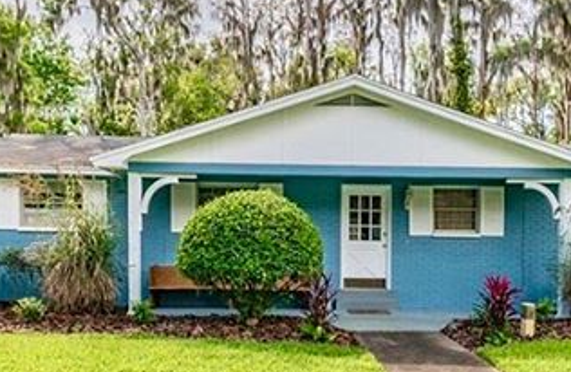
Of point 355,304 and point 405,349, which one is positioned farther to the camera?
point 355,304

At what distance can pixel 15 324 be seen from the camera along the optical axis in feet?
31.7

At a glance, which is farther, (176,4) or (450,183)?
(176,4)

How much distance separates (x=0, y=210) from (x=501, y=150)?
9.18m

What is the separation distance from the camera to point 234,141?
10.4m

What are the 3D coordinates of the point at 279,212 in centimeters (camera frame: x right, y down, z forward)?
(-7, 39, 889)

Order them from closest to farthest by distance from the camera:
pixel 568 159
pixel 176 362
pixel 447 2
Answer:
pixel 176 362, pixel 568 159, pixel 447 2

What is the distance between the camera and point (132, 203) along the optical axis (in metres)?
10.4

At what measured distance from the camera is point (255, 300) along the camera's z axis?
9.16m

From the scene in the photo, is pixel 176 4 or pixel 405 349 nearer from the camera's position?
pixel 405 349

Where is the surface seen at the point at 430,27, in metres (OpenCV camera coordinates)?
(5.17, -5.57, 21.17)

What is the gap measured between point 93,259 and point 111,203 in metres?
1.74

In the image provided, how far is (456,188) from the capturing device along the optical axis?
37.2ft

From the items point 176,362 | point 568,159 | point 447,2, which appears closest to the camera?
point 176,362

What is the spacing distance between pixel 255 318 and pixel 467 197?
4.82 meters

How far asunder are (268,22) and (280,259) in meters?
17.5

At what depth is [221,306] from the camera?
11.3 metres

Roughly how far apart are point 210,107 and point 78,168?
1343 cm

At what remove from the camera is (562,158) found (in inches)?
394

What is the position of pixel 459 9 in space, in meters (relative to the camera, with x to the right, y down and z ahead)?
(6.20, -6.22, 21.12)

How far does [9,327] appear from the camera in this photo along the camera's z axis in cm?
943

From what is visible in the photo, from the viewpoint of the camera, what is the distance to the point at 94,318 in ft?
32.4

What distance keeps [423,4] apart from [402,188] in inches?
476
